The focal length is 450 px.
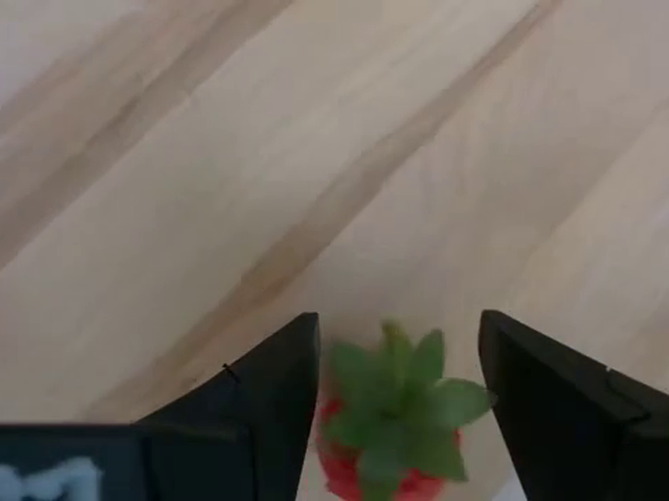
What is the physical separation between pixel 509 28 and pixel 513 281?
0.07m

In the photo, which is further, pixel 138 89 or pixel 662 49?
pixel 662 49

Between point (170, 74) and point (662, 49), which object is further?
point (662, 49)

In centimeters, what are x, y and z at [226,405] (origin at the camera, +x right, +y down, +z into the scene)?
(-1.5, 2.1, 6.2)

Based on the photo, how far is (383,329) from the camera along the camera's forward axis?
118 mm

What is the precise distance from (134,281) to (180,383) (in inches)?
1.02

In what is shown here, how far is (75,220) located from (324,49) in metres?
0.07

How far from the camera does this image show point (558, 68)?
0.414 ft

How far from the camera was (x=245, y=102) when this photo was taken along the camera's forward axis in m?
0.10

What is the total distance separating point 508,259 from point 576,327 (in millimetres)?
33

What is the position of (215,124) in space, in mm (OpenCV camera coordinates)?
(-27, -29, 104)

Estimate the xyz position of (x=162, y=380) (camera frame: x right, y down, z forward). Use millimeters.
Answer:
(-40, 30, 105)

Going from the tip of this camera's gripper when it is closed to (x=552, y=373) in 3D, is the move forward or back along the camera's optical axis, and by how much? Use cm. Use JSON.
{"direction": "back", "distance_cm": 3.8}

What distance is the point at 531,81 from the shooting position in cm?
12.4

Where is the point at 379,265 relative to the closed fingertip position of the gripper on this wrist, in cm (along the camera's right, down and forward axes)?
(-0.3, -1.5, 0.8)

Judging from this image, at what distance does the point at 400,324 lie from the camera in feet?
0.39

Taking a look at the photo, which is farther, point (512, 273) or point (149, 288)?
point (512, 273)

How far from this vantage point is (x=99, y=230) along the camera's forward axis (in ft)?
0.33

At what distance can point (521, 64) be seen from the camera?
0.12 meters

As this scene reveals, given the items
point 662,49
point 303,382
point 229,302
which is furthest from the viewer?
point 662,49

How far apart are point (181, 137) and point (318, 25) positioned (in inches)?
1.66

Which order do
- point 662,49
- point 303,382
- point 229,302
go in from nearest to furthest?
point 303,382 < point 229,302 < point 662,49

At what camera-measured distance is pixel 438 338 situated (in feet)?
0.40

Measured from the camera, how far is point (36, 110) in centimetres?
9.5

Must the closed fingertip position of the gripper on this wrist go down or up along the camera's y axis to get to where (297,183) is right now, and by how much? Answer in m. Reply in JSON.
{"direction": "up", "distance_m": 0.035}

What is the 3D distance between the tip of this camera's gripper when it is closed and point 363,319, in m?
0.01
